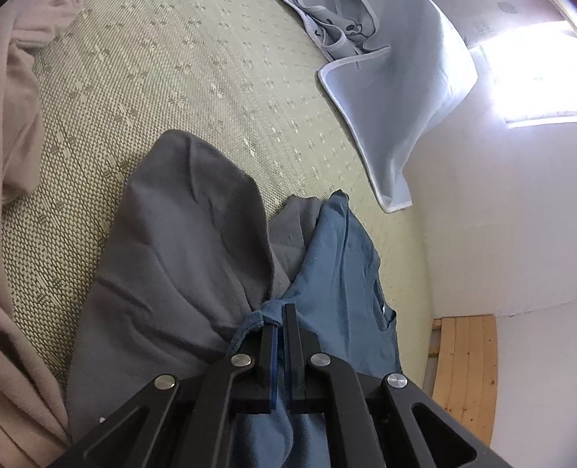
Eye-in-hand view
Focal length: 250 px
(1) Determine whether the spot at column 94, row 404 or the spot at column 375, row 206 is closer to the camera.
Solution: The spot at column 94, row 404
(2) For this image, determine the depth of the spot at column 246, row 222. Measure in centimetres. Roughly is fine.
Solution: Approximately 16 cm
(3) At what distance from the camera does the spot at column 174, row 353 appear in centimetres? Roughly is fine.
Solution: Approximately 10 cm
